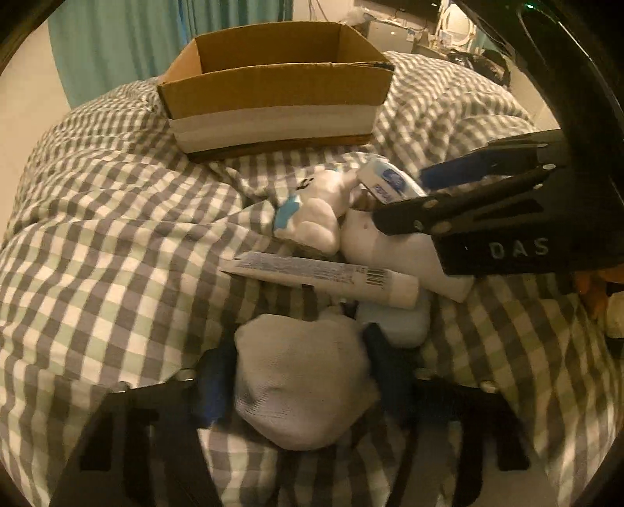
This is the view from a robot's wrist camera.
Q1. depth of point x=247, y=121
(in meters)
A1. 0.194 meters

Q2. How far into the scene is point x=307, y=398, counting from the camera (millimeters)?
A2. 87 millimeters

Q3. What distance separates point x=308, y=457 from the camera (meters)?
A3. 0.095 meters

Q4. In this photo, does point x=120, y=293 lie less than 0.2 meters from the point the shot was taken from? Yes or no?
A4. Yes

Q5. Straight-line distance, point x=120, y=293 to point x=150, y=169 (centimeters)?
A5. 12.9 centimeters

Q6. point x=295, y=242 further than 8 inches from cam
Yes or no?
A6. No

